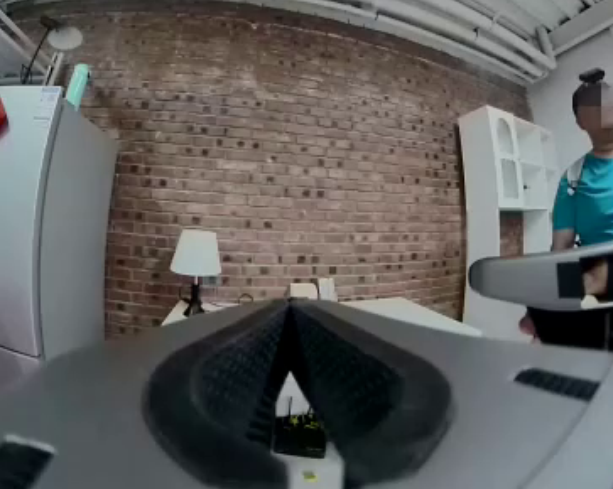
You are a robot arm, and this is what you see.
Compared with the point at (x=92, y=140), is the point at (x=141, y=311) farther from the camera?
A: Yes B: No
A
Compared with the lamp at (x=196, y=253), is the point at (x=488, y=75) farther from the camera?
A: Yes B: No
A
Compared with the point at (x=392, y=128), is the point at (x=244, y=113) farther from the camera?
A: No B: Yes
A
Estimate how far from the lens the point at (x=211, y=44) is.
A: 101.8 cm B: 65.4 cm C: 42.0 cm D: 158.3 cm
A
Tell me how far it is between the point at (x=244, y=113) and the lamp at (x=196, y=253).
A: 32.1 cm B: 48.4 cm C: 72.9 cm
C
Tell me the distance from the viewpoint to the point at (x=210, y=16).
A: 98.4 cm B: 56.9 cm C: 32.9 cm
A
